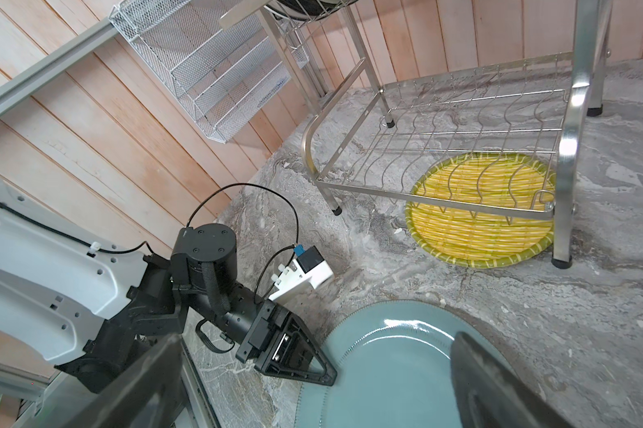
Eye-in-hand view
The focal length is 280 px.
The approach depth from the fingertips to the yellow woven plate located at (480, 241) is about 8.0 in.
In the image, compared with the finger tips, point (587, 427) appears lower.
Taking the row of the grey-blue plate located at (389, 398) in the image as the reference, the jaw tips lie above it.
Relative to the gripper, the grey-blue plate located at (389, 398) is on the right.
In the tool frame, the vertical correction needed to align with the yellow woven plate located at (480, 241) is 4.3 in down.
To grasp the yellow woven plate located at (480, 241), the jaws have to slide right.
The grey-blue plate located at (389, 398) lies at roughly 11.0 in from the camera.
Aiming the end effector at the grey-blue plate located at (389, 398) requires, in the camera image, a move down.
